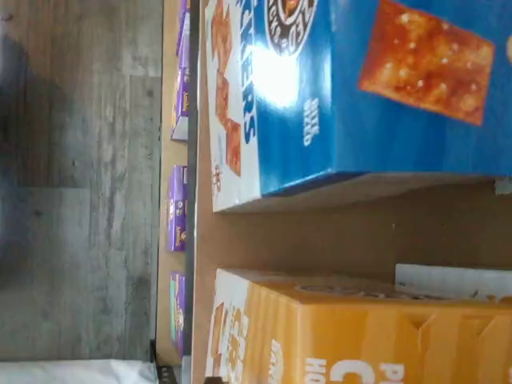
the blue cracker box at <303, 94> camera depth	5.8 in
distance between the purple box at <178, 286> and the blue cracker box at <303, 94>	28.3 in
